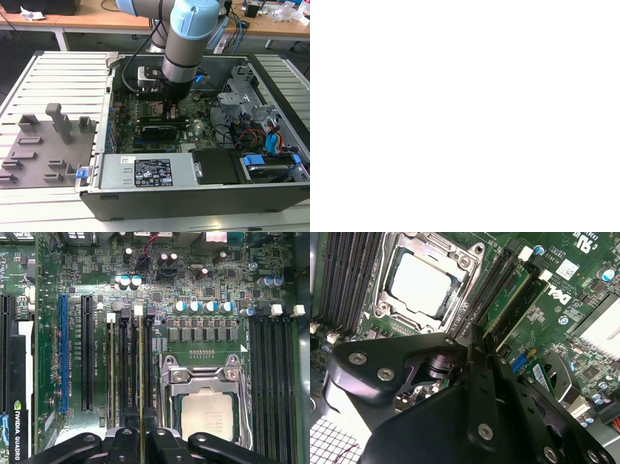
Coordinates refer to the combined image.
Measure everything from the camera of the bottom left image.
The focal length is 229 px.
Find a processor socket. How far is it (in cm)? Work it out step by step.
Position in the image: (207, 406)
Opposite edges: (158, 401), (246, 401)
Apparent size = 246 - 158 = 88 px
Physical size ≈ 7.5 cm
Depth = focal length * physical size / apparent size = 229 * 7.5 / 88 = 19.5 cm
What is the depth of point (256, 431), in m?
0.192
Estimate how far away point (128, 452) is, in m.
0.092
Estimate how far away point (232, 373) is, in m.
0.190
